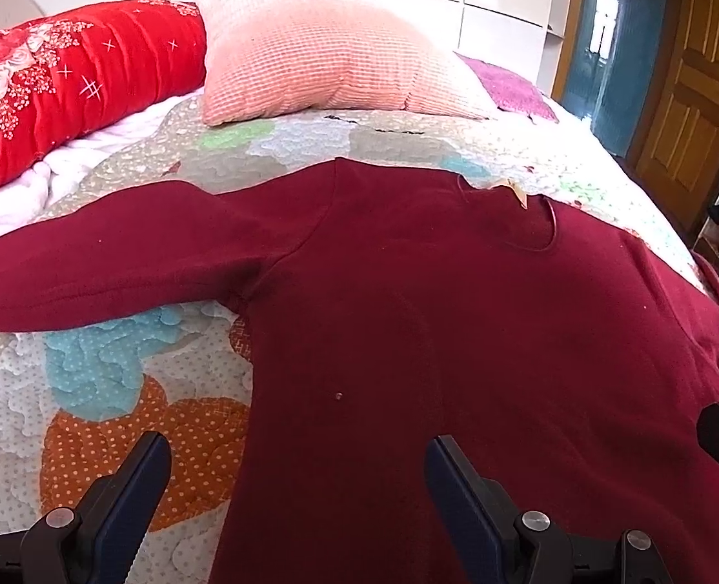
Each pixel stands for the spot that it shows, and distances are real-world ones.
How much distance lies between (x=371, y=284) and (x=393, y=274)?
0.074ft

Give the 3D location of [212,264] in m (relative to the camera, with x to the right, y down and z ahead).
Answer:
(-0.082, -0.017, 0.212)

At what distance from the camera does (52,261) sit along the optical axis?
0.691ft

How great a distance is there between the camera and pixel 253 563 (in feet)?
0.364

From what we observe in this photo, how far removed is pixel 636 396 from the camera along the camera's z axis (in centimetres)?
19.8

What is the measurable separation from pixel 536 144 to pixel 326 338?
0.508 meters

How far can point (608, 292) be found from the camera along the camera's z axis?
0.272 m

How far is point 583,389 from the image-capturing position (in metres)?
0.197

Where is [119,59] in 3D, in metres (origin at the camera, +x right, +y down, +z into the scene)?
(-0.312, -0.342, 0.413)

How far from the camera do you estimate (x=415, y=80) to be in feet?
1.587

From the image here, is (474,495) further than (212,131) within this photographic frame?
No

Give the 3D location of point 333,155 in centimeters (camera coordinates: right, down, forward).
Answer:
(-2.3, -14.0, 39.1)

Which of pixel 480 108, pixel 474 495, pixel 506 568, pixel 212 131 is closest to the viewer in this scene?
pixel 506 568

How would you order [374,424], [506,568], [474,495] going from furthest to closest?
[374,424], [474,495], [506,568]

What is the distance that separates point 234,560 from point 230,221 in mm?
207

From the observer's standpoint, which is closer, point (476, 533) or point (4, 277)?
point (476, 533)

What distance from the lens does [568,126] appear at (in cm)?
66.9

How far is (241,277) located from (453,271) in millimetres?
132

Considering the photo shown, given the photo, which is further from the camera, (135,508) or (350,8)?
(350,8)

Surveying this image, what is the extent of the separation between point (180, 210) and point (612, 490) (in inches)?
12.22

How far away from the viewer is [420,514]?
0.427ft

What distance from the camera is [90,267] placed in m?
0.210

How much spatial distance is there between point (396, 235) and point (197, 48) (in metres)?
0.531
